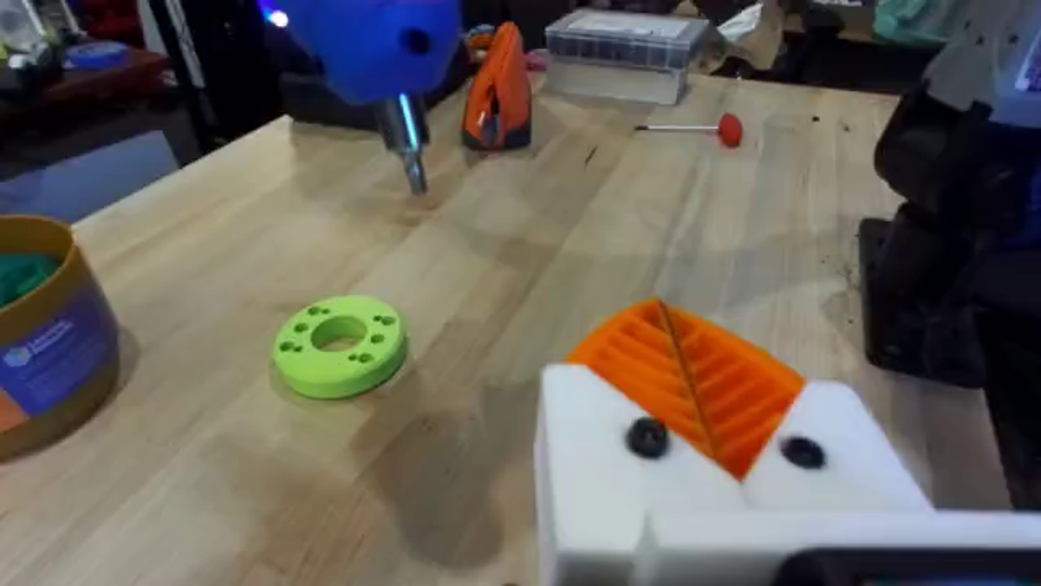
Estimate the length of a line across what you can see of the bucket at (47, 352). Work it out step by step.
Physical span ≈ 13.4 cm
Edge pixels: (60, 223), (60, 437)
Apparent span = 437 - 223 = 214 px
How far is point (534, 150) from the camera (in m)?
0.690
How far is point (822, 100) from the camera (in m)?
0.809
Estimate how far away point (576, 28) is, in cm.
78.8
